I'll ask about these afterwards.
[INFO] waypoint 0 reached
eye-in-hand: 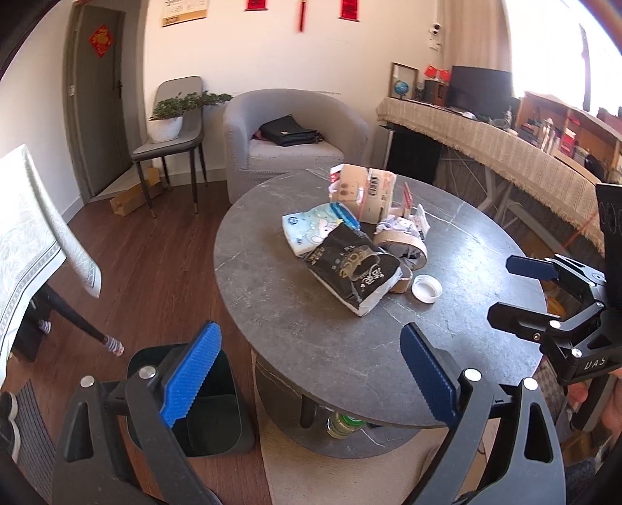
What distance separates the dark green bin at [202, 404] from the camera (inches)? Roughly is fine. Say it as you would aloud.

twenty-one inches

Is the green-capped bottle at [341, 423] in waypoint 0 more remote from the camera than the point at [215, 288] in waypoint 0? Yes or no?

no

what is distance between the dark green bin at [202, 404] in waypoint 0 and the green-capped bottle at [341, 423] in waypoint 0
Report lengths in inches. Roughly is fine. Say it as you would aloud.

seventeen inches

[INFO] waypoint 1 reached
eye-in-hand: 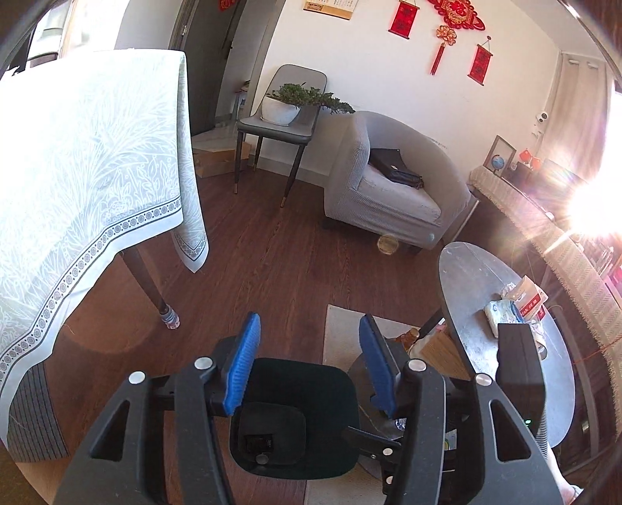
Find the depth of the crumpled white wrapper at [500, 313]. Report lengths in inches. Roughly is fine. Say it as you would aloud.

ten inches

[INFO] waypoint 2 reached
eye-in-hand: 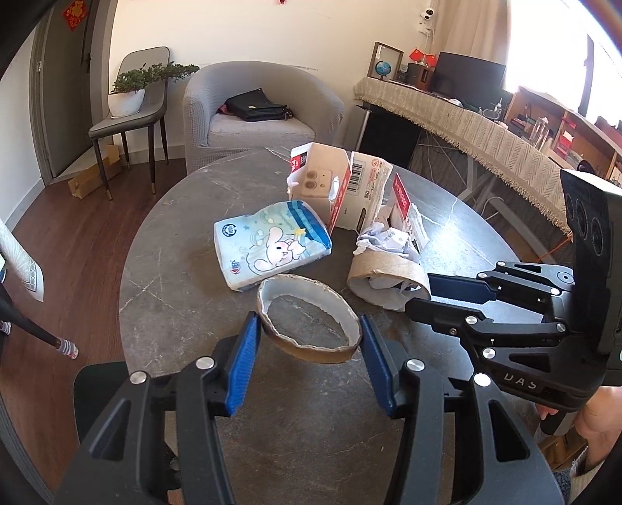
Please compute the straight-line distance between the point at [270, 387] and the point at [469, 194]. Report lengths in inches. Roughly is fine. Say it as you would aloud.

fifty-one inches

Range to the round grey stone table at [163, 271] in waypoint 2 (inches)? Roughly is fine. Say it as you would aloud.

six inches

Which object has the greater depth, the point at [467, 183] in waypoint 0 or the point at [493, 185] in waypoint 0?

the point at [467, 183] in waypoint 0

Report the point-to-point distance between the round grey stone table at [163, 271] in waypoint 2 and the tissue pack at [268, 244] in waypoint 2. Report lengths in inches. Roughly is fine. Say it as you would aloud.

three inches

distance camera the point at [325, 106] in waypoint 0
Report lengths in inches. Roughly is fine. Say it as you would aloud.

forty-eight inches

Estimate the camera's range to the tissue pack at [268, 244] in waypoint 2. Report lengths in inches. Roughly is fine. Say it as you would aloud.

six inches

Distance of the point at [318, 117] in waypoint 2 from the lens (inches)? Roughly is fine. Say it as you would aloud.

thirty-eight inches

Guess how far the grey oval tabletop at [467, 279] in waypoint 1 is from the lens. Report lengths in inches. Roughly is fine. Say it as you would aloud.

fourteen inches

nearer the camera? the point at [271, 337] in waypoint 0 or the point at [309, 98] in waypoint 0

the point at [271, 337] in waypoint 0

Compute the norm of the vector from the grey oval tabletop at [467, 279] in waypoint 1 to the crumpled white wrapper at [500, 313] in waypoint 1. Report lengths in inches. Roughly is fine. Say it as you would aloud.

four inches

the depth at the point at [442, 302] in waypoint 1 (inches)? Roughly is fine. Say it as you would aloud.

eleven inches

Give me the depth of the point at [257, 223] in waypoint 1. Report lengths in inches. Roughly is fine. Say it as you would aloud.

forty-seven inches

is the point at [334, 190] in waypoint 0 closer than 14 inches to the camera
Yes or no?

yes

